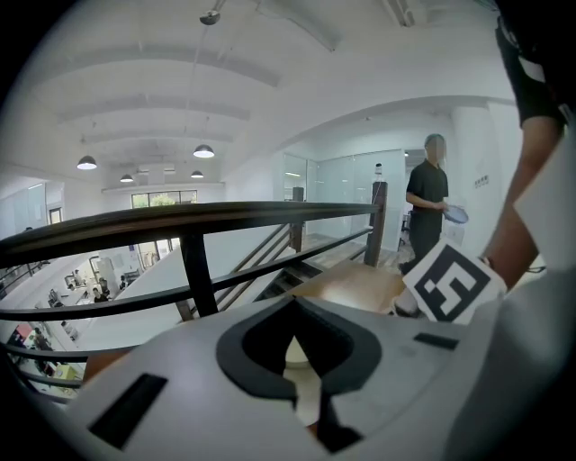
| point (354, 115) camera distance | 4.4 feet. |
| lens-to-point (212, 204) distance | 1.0 feet. |
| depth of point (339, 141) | 11.0 feet. |
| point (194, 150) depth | 8.9 feet. |
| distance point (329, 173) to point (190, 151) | 17.6 feet. |
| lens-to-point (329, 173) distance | 12.9 feet. |
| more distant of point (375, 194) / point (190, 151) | Point (190, 151). |
